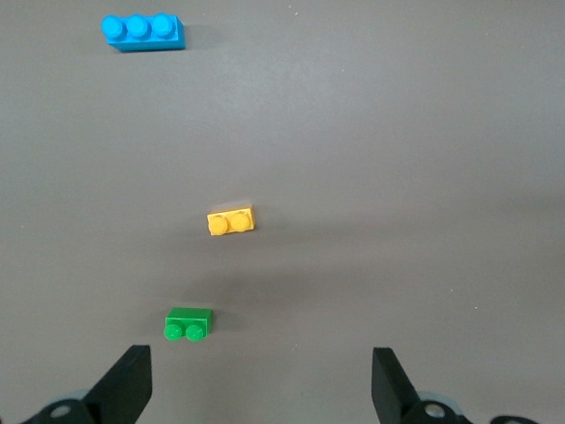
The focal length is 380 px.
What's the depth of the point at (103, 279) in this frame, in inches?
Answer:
23.1 in
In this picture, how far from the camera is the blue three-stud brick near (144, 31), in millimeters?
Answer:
481 mm
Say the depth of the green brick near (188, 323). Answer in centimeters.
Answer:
56.1 cm
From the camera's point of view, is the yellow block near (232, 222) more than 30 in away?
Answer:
No
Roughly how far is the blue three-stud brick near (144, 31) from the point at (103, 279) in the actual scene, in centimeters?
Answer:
36.8 cm
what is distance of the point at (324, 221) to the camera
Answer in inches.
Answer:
22.8 in
